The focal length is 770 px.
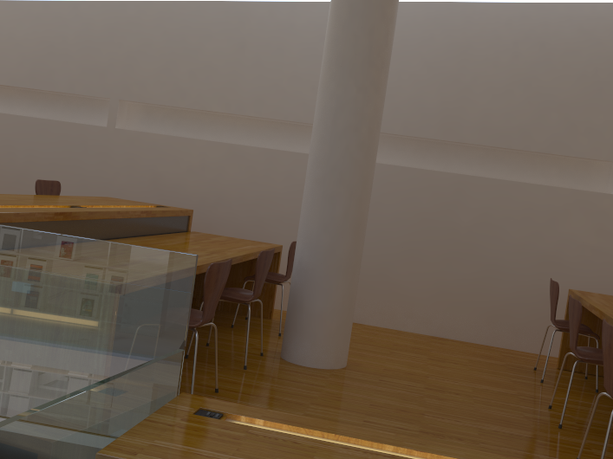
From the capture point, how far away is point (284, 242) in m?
6.70

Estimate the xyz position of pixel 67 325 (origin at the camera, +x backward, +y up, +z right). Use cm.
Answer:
(-307, -38, -96)

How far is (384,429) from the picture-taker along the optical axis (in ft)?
12.1

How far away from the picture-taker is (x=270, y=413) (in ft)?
9.56

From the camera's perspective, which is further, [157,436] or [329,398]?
[329,398]

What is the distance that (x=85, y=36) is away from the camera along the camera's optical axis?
274 inches

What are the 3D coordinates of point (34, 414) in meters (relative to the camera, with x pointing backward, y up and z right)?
(-2.07, -0.50, -0.73)

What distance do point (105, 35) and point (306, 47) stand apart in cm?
186

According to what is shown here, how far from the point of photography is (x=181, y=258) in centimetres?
301

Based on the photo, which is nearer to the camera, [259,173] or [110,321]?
[110,321]

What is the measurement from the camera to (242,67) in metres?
6.72

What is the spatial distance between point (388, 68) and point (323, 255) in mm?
1229

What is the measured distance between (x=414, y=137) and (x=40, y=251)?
4065mm

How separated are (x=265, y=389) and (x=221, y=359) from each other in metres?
0.59

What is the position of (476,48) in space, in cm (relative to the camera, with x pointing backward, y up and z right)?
(-636, 150, 141)

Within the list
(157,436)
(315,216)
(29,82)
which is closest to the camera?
(157,436)

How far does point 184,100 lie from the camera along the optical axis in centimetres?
682

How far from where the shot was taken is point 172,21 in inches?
268

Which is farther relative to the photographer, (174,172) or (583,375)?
(174,172)

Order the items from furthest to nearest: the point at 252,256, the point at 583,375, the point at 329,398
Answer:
1. the point at 583,375
2. the point at 252,256
3. the point at 329,398

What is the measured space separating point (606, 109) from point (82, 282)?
4703 mm

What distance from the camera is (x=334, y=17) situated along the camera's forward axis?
472 cm

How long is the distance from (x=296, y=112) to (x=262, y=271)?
8.02 ft
